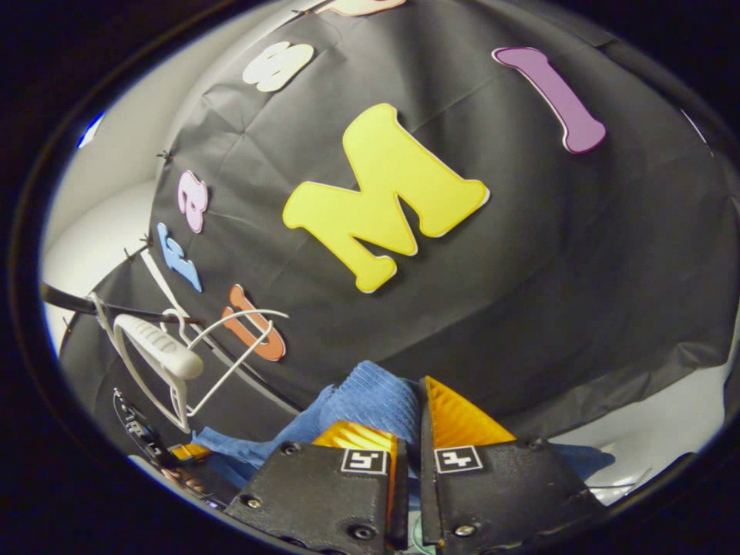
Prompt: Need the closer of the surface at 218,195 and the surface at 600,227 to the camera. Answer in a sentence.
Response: Between the surface at 600,227 and the surface at 218,195, the nearer to the camera turns out to be the surface at 600,227.

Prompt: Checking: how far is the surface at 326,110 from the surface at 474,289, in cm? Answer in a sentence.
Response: The actual distance between the surface at 326,110 and the surface at 474,289 is close to 56 centimeters.

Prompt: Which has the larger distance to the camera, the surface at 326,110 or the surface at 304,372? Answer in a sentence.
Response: Between the surface at 326,110 and the surface at 304,372, the one lying at greater depth is the surface at 304,372.

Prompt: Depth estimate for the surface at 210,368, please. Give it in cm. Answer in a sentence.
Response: The photo places the surface at 210,368 at a depth of 83 centimeters.

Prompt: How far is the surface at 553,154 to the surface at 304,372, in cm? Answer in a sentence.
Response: The vector from the surface at 553,154 to the surface at 304,372 has a length of 100 centimeters.

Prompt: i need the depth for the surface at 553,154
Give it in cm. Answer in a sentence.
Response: The surface at 553,154 lies at roughly 31 centimeters from the camera.

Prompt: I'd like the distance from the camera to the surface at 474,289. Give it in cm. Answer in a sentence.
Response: The surface at 474,289 sits 49 centimeters from the camera.

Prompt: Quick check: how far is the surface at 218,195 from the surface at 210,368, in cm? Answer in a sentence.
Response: The surface at 218,195 and the surface at 210,368 sit about 77 centimeters from each other.

